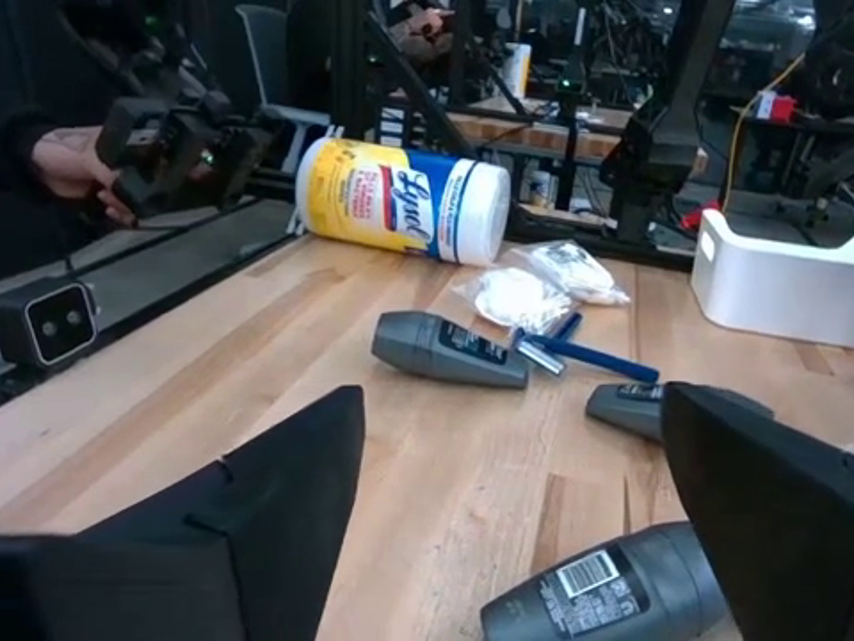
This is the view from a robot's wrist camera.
Prompt: How far left or right of the fingertips is the blue razor stick seen at (570, 349)?
(A) right by 7 cm (B) left by 7 cm
Response: A

Prompt: would 20 cm of forward travel leave the gripper short of the blue razor stick seen at (570, 349)
(A) Yes (B) No
Response: A

